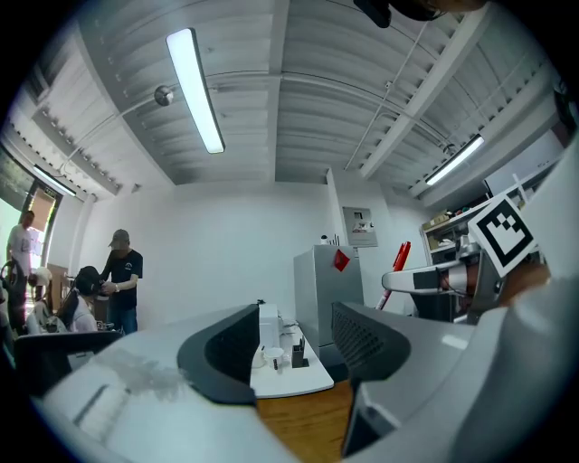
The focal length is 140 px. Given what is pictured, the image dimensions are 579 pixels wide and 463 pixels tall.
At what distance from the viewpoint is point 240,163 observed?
5.916 feet

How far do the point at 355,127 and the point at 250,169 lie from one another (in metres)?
1.57

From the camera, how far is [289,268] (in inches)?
62.87

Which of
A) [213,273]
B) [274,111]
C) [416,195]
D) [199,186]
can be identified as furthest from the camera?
[416,195]

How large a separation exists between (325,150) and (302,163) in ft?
1.24

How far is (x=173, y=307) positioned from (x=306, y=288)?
165.2cm

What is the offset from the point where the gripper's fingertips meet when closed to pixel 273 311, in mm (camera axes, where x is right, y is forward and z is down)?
(-140, 791, 506)

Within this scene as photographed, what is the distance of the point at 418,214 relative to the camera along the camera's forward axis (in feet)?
7.43

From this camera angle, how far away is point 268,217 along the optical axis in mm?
1763

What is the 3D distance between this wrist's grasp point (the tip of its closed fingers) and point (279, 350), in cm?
78.0

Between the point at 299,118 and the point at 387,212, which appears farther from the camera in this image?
the point at 387,212

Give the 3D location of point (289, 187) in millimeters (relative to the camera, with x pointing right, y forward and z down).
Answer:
(-31, 1968, -693)

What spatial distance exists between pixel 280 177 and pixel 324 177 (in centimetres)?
73.1

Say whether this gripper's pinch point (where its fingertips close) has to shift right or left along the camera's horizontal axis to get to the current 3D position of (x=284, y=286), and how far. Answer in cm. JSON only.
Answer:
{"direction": "left", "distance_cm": 9.6}

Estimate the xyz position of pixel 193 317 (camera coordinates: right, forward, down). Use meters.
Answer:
(-1.174, 1.260, 0.999)

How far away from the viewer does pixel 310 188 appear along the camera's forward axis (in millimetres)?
2013

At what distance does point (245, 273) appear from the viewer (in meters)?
1.51

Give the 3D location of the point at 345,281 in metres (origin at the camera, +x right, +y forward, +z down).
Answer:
(0.456, 1.096, 0.411)

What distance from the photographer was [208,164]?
67.93 inches

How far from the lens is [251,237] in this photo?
1.65 meters

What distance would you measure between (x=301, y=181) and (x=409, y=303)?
261.4 centimetres

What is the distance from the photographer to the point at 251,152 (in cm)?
163.8

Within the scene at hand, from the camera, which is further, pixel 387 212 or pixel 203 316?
pixel 387 212

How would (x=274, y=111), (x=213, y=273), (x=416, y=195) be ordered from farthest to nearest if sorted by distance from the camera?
(x=416, y=195)
(x=213, y=273)
(x=274, y=111)

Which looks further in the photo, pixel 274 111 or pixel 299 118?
pixel 299 118

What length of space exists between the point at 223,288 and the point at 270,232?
2.843ft

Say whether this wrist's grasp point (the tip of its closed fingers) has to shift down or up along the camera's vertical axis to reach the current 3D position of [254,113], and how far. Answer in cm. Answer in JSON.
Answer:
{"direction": "up", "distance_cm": 133.3}
